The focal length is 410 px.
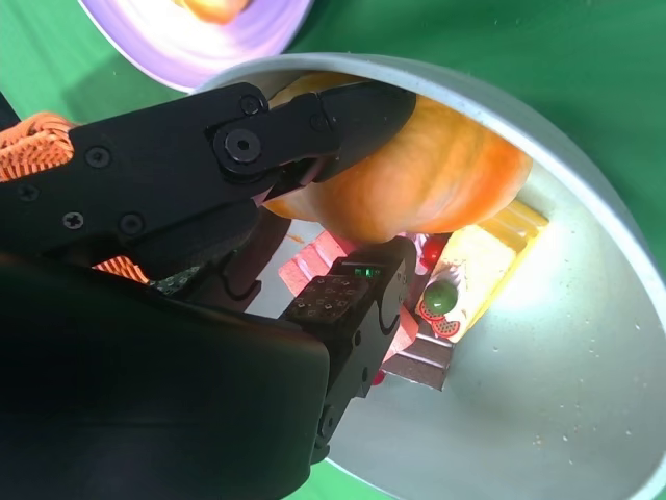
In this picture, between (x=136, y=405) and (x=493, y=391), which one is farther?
(x=493, y=391)

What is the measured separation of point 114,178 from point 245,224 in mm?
23

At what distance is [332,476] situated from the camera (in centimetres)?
44.3

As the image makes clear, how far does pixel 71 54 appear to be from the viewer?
0.989 ft

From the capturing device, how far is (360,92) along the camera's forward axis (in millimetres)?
92

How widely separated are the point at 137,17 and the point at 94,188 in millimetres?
225

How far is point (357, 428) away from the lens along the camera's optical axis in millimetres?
210

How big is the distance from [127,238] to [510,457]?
0.179 m

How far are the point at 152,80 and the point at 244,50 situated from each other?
0.098m

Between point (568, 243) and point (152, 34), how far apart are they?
24.8cm

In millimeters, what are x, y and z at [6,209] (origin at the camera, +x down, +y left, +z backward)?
(-6, 48, -58)

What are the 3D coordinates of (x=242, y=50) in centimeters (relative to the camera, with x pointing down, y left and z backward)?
(-10.4, 5.0, -21.1)

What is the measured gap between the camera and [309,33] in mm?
193

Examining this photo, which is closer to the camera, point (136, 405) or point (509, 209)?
point (136, 405)

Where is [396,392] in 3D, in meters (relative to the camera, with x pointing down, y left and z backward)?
(0.078, -0.032, -0.221)

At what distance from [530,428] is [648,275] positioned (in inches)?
4.65

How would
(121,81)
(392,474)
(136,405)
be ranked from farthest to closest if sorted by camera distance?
(121,81), (392,474), (136,405)

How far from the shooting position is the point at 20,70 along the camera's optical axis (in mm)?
347

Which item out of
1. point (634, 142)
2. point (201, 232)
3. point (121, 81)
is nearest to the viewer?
point (201, 232)

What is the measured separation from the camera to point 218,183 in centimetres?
7.4

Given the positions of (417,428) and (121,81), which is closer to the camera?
(417,428)

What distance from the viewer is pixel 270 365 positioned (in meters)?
0.066

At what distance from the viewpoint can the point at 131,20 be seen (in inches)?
9.21
